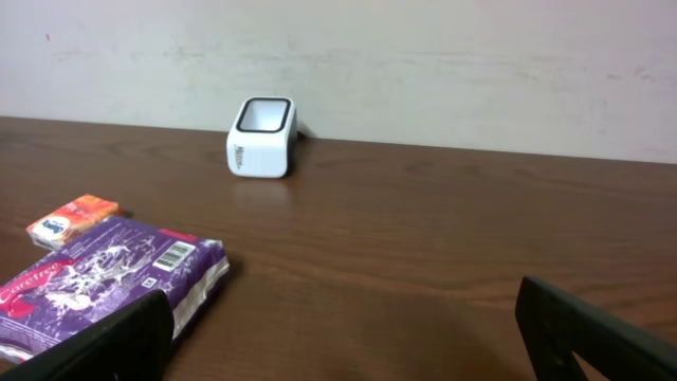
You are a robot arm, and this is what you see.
**Suppose you stand behind the camera facing the same way. Which shoulder, left or right, is the orange-red pack at <74, 218> closer to?**
Left.

**Which way should I slide the picture under the crop box to centre the orange-red pack at <74, 218>, left or right?**
Right.

**If you covered the half of the photo that doesn't show the purple packet at <132, 258>, which half would stay visible, right or left?**
Left.

